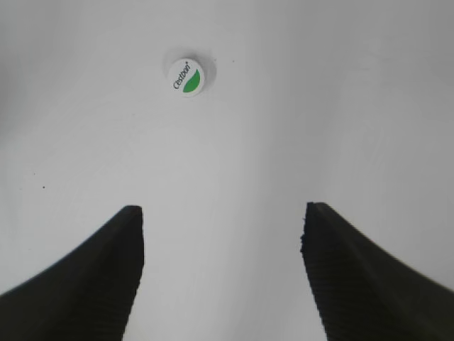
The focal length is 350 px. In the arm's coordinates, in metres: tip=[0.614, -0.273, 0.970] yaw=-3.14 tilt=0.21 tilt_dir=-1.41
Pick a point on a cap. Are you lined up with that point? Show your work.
Cap: pixel (186, 76)
Going straight down, the gripper lands at: (228, 139)
Gap right in the picture ≈ -0.034 m
Gap up in the picture ≈ 0.053 m
Picture right, in the arm's axes = (cos(yaw), sin(yaw)) = (cos(-3.14), sin(-3.14)) = (-1.000, -0.002)
Picture up, in the arm's axes = (-sin(yaw), cos(yaw)) = (0.002, -1.000)
Move = gap right · picture right + gap up · picture up = -0.034 · (-1.000, -0.002) + 0.053 · (0.002, -1.000) = (0.034, -0.053) m
Goal = tip + move = (0.614, -0.273) + (0.034, -0.053) = (0.648, -0.326) m
Distance to move = √(0.034² + (-0.053)²) = 0.063 m
Lined up (within 0.02 m)? 0.063 ≥ 0.02, so no
